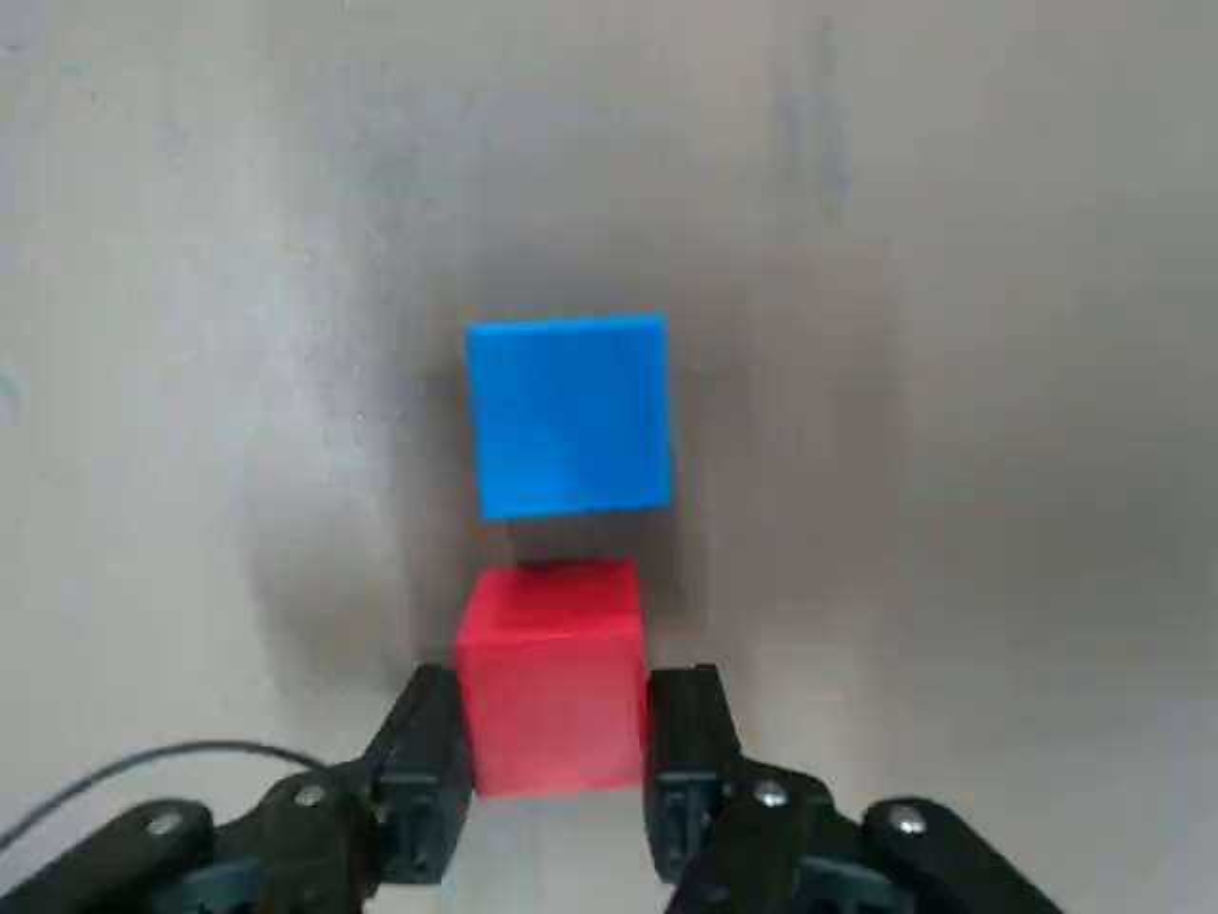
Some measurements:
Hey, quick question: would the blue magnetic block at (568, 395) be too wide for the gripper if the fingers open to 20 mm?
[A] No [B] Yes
B
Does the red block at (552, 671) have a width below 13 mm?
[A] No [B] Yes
A
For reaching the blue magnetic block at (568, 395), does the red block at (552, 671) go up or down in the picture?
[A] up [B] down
A
